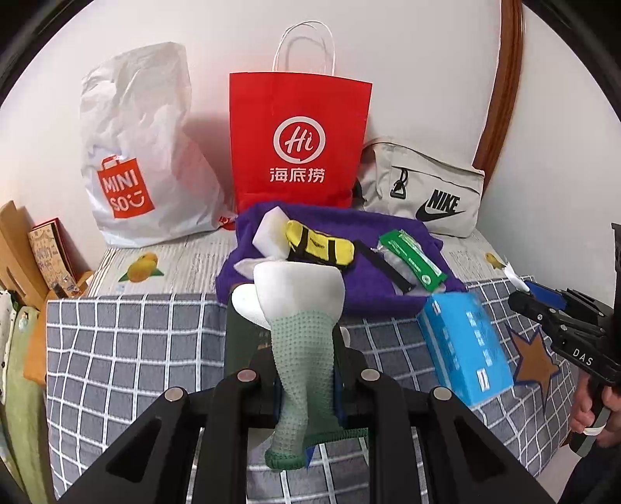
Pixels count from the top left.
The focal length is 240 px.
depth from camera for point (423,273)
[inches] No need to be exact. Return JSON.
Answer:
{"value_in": 14}
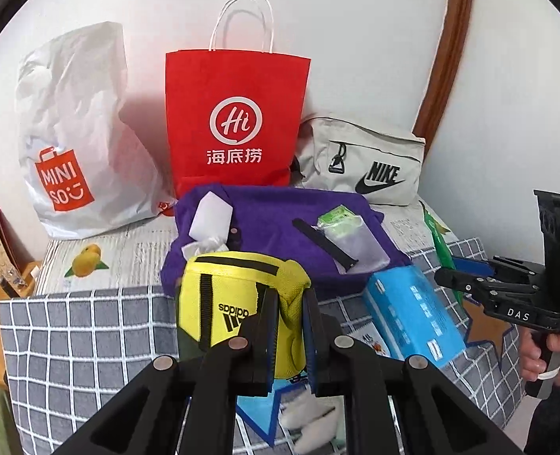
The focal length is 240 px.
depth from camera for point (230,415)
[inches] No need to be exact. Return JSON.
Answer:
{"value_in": 2}
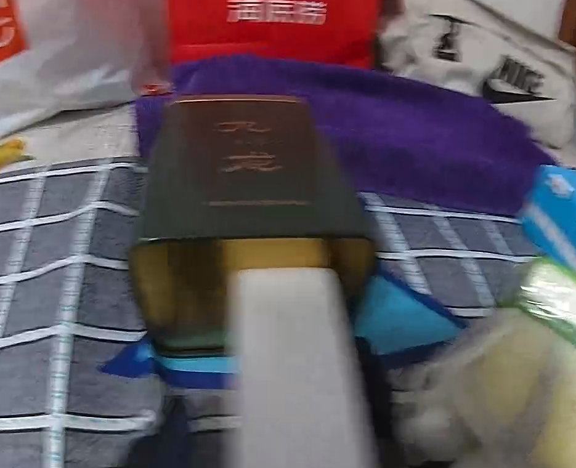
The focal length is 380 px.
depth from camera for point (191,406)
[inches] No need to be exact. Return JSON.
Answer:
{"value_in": 5}
